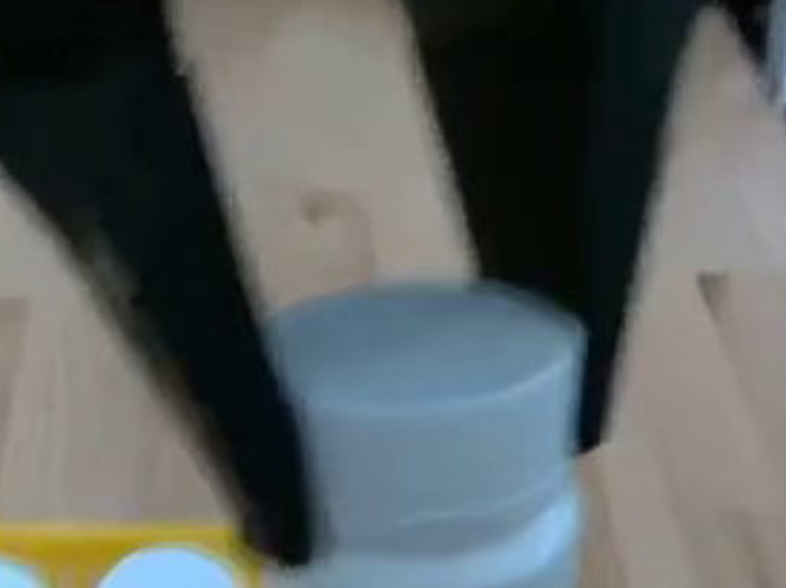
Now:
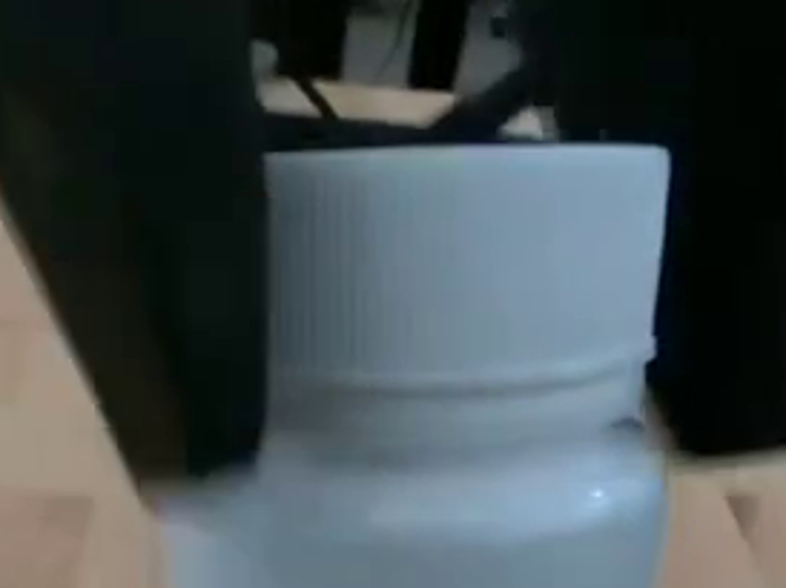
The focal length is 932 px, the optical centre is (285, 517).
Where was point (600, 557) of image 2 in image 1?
moved
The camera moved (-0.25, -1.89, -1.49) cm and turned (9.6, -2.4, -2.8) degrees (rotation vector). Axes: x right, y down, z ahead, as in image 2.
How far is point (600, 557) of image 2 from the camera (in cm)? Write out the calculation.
Match in image 1: it moved, so can't triangulate
Depth ≈ 6.3 cm
